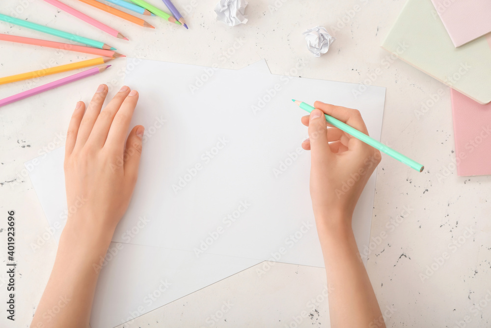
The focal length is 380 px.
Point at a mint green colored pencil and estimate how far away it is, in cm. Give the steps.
Position in the image: (364, 137)
Edge pixels: (291, 99), (422, 169)
Apparent size = √((422 - 291)² + (169 - 99)²) = 149 px
Actual size ≈ 16.6 cm
Depth = focal length × actual size / apparent size = 380 × 16.6 / 149 = 42.3 cm
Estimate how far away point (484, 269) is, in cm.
53.2
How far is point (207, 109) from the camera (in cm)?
53.2
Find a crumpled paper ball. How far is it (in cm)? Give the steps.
Position in the image: (318, 40)
Edge pixels: (312, 28), (324, 53)
Apparent size = √((324 - 312)² + (53 - 28)²) = 28 px
Actual size ≈ 3.8 cm
Depth = focal length × actual size / apparent size = 380 × 3.8 / 28 = 51.6 cm
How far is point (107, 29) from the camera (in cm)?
52.7
